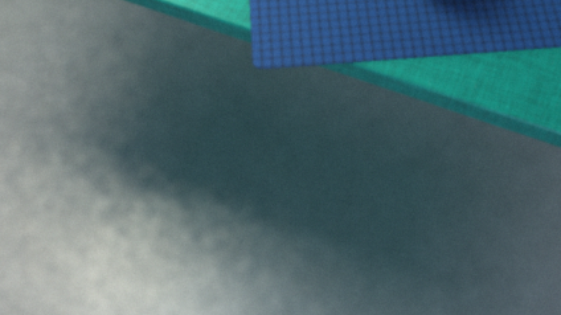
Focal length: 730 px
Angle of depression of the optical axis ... 65 degrees
